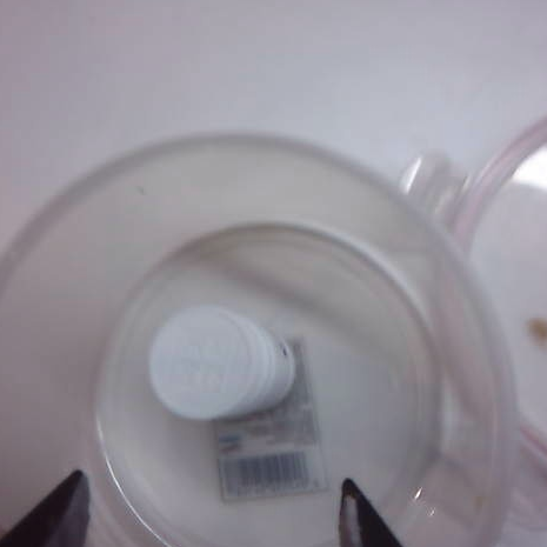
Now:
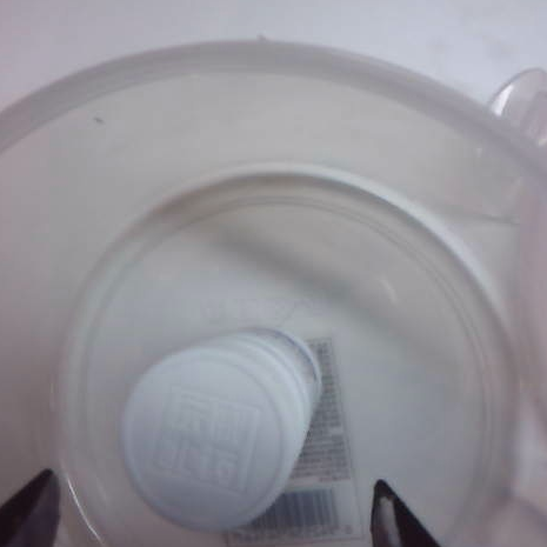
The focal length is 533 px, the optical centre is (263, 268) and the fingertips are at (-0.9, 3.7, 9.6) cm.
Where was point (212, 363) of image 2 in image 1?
[208, 314]
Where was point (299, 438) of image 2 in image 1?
[265, 372]
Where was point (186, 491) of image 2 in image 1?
[188, 394]
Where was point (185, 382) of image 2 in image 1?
[191, 328]
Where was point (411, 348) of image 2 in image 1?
[362, 344]
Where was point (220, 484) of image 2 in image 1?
[210, 389]
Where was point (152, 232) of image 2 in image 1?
[176, 264]
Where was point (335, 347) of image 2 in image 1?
[306, 343]
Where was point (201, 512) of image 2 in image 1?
[198, 406]
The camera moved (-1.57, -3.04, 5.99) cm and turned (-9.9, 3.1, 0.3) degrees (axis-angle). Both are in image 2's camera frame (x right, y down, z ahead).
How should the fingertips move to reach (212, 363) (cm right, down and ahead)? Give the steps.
In image 1: (208, 314)
Lens distortion: small
Without the rotation = (208, 314) rotated by (9.9, -3.1, -0.3) degrees = (179, 222)
Shift in y = 222 - 363 = -141 px
Pixels from centre = 222 - 268 = -46 px
Depth = (focal length * move down - pixels from centre * move ahead) / shift = (533 * (-3.04) - (-46) * 5.99) / (-141) = (-1620.32 - (-275.54)) / (-141) = -1344.78 / (-141) = 9.5 cm
Right of the camera = (x - centre x) * depth / focal length = (212 - 263) * 9.5 / 533 = -0.9 cm
Down from the camera = (y - centre y) * depth / focal length = (363 - 268) * 9.5 / 533 = 1.7 cm
From the fingertips = (right, down, depth) - fingertips = (-0.9, 1.7, 9.5) - (-0.9, 3.7, 9.6) = (0.0, -2.0, -0.1) cm
If I closed now, would that point be between the fingertips? maybe
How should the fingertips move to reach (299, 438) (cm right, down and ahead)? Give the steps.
In image 1: (265, 372)
Lens distortion: small
Without the rotation = (265, 372) rotated by (9.9, -3.1, -0.3) degrees = (237, 279)
Shift in y = 279 - 438 = -159 px
Pixels from centre = 279 - 268 = 11 px
Depth = (focal length * move down - pixels from centre * move ahead) / shift = (533 * (-3.04) - 11 * 5.99) / (-159) = (-1620.32 - 65.89) / (-159) = -1686.21 / (-159) = 10.6 cm
Right of the camera = (x - centre x) * depth / focal length = (299 - 263) * 10.6 / 533 = 0.7 cm
Down from the camera = (y - centre y) * depth / focal length = (438 - 268) * 10.6 / 533 = 3.4 cm
From the fingertips = (right, down, depth) - fingertips = (0.7, 3.4, 10.6) - (-0.9, 3.7, 9.6) = (1.6, -0.3, 1.0) cm
If I closed now, would that point be between the fingertips? maybe
